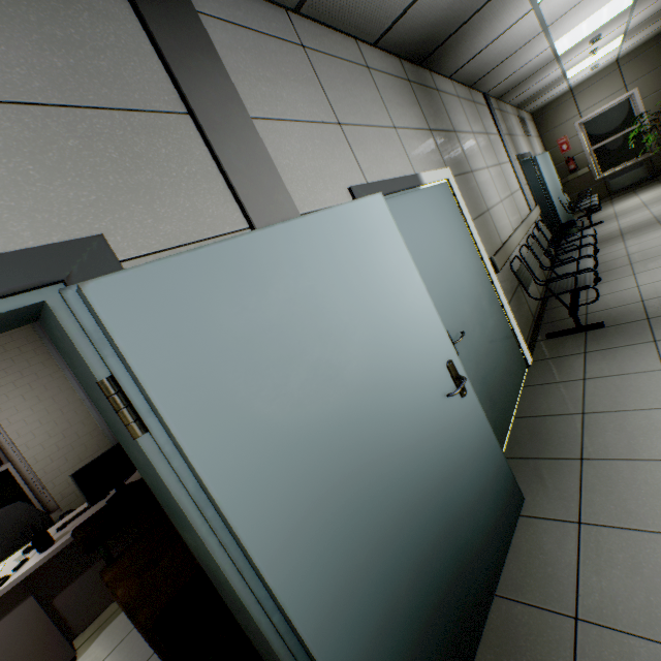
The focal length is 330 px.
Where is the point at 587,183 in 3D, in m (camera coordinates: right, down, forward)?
(7.62, -4.37, 9.81)

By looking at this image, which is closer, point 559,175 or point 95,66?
point 95,66

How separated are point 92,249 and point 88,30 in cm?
81

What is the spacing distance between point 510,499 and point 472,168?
11.8ft

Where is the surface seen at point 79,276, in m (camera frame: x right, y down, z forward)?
(-0.68, -0.15, 0.89)

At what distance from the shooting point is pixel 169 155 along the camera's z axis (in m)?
1.20

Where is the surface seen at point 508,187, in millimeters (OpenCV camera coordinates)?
(2746, -2205, 5094)

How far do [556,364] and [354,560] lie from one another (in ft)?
10.0

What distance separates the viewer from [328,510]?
44.7 inches

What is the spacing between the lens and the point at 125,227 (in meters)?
1.03

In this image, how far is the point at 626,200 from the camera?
8.52 m

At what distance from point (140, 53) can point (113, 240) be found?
0.79 m

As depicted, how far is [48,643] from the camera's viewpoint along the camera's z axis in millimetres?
2580

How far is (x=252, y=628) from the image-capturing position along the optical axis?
3.48 ft

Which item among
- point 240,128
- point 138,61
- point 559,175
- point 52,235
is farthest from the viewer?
point 559,175

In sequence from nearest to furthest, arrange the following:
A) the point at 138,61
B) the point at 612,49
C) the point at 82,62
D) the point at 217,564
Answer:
the point at 217,564 → the point at 82,62 → the point at 138,61 → the point at 612,49

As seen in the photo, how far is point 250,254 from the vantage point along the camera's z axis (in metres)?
1.15

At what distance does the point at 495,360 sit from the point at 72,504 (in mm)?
5600

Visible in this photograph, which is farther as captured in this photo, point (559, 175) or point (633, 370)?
point (559, 175)

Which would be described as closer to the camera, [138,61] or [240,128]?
[138,61]

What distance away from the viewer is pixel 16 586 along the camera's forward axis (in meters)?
2.54

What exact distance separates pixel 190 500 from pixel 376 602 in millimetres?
776

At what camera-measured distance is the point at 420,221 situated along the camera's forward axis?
2.51 meters
